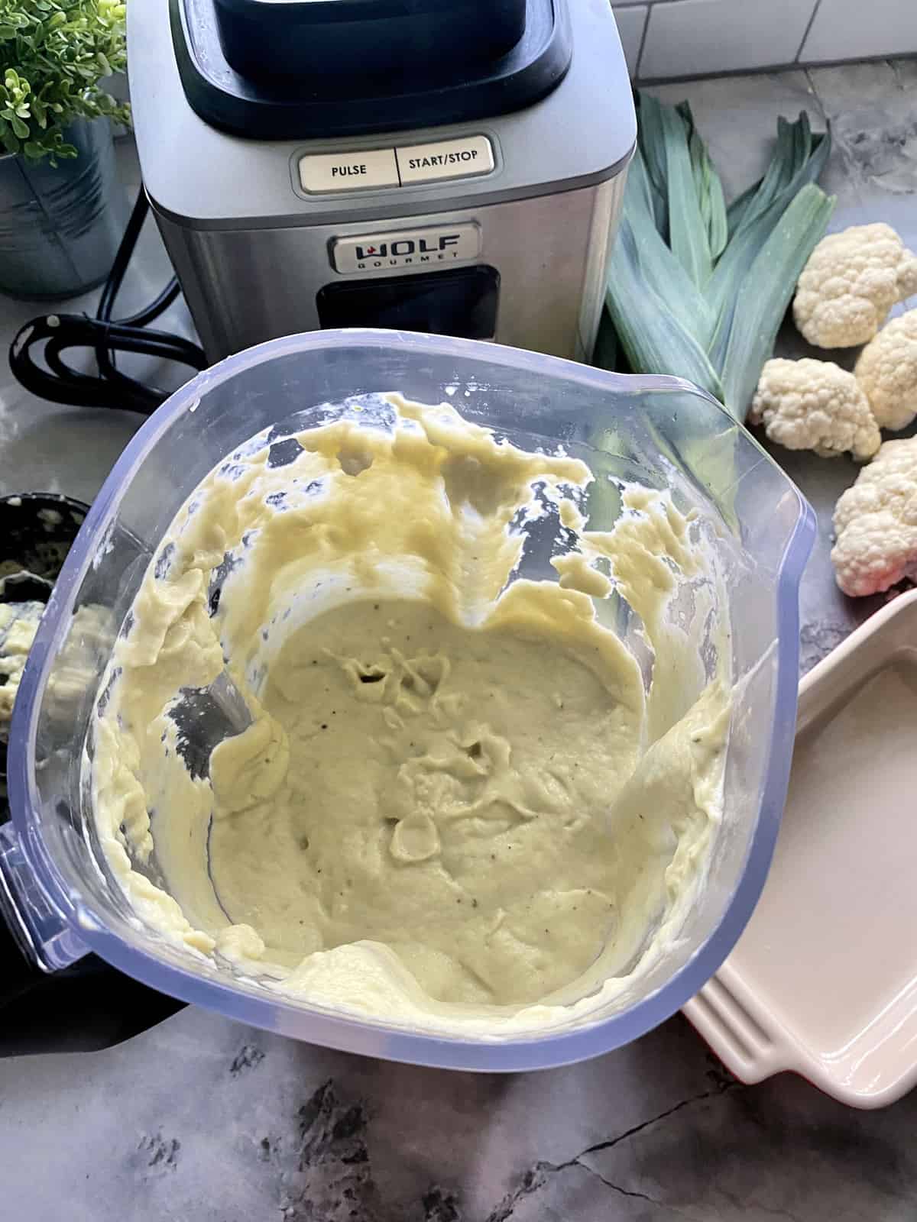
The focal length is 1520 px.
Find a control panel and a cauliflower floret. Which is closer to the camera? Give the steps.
Control panel: at (396, 165), depth ≈ 58.5 cm
Cauliflower floret: at (814, 408), depth ≈ 72.8 cm
Depths: 58.5 < 72.8
Answer: control panel
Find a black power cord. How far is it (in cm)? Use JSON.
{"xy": [103, 344], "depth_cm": 71.3}
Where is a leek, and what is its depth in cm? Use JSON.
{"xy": [711, 253], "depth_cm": 78.1}
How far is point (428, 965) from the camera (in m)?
0.587
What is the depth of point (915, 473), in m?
0.711
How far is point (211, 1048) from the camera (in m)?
0.639
